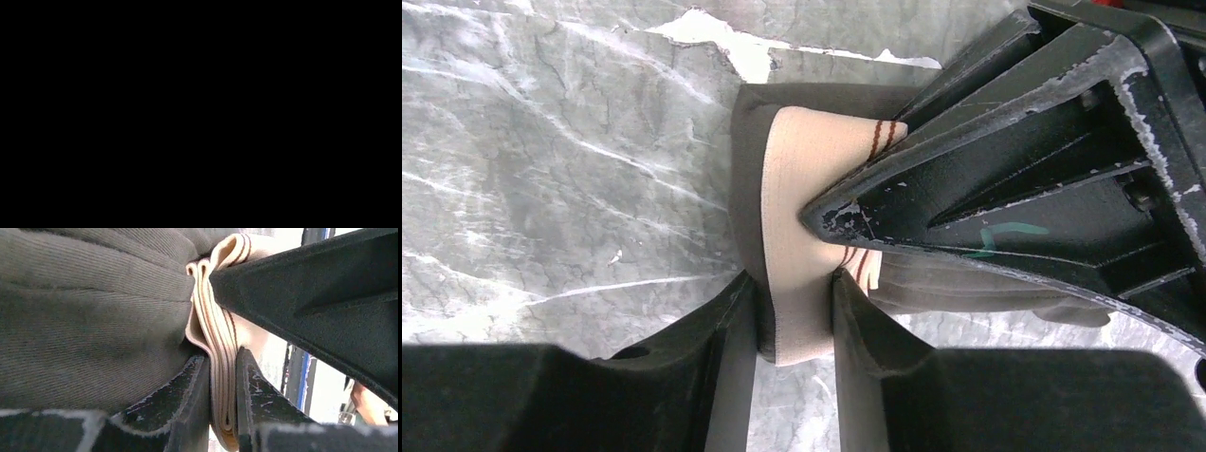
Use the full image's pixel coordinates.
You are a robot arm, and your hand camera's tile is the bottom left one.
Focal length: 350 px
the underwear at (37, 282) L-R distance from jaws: Left: 3.4 centimeters
